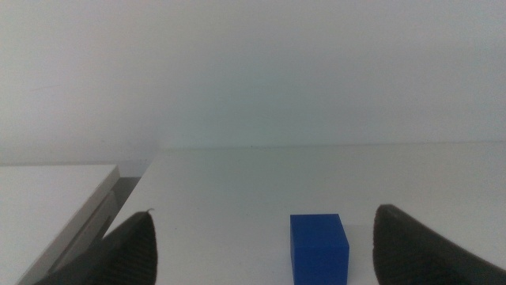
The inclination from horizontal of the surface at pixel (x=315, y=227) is 0 degrees.
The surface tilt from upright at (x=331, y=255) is 3 degrees.
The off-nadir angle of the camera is 66 degrees.
